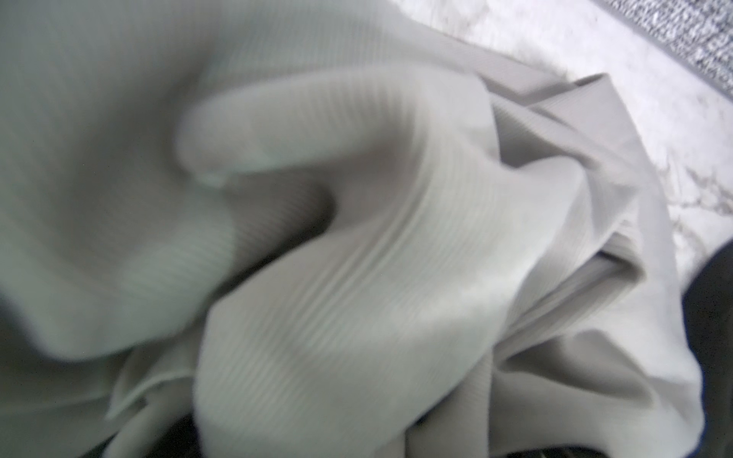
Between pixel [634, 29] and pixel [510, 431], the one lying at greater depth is pixel [634, 29].
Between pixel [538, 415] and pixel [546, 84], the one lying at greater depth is pixel [546, 84].
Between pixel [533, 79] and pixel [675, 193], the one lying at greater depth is pixel [675, 193].
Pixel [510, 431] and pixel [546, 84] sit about 6.3 inches from each other.
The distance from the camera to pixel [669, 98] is 6.8 inches.
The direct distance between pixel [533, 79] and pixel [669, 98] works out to 4.5 inches.
